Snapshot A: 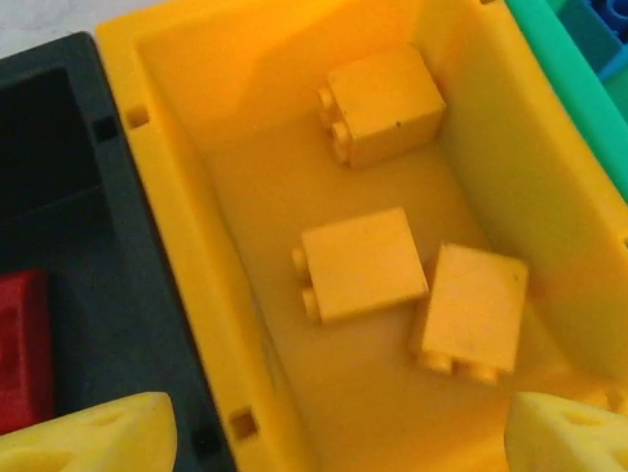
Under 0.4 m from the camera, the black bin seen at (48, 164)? Yes.
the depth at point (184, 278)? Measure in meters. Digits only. 0.133
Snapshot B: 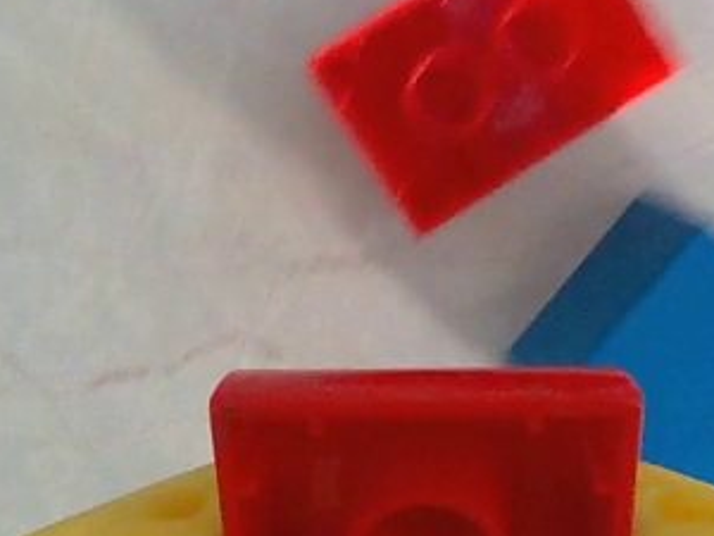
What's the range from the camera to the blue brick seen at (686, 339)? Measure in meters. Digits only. 0.135
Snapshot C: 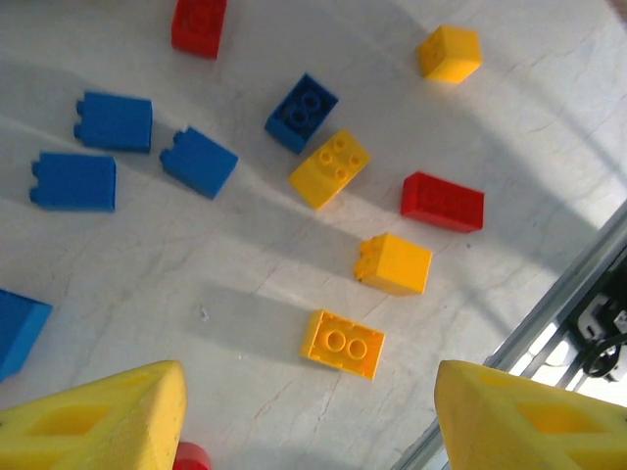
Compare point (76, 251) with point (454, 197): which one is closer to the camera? point (76, 251)
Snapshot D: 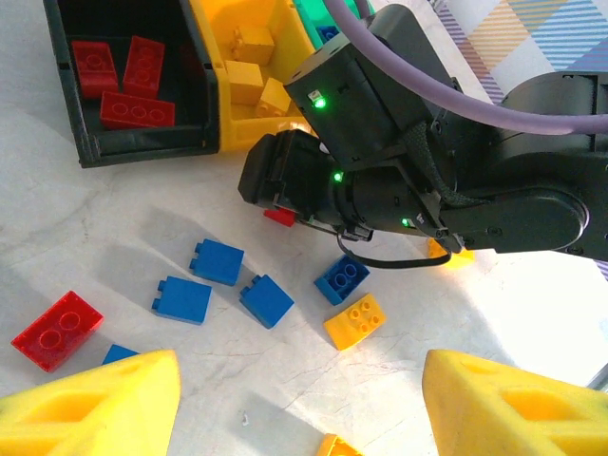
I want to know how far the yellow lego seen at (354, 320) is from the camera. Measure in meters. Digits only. 0.357
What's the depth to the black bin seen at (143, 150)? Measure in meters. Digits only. 0.326
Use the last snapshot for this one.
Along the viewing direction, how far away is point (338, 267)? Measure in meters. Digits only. 0.376
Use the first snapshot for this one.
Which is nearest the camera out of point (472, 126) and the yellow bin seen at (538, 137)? yellow bin seen at (538, 137)
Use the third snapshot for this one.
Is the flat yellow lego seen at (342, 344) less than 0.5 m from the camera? Yes.
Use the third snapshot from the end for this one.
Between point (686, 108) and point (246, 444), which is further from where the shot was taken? point (686, 108)
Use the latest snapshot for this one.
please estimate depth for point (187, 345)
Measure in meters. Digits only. 0.309
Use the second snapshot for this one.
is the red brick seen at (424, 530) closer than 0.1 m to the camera Yes.
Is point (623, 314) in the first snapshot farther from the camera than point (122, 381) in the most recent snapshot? Yes.
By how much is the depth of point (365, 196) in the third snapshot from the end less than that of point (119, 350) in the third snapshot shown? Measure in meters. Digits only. 0.063
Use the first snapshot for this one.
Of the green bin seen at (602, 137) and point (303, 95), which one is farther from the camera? point (303, 95)
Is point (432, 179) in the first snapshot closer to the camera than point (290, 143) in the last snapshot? Yes.
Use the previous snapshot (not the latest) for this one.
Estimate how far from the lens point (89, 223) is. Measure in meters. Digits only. 0.234
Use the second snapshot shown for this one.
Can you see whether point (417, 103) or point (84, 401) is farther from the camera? point (84, 401)
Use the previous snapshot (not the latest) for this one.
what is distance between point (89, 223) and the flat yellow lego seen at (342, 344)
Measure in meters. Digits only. 0.174
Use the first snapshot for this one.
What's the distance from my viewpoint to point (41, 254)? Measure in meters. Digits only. 0.215
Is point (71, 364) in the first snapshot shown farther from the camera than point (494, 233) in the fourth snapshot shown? Yes.
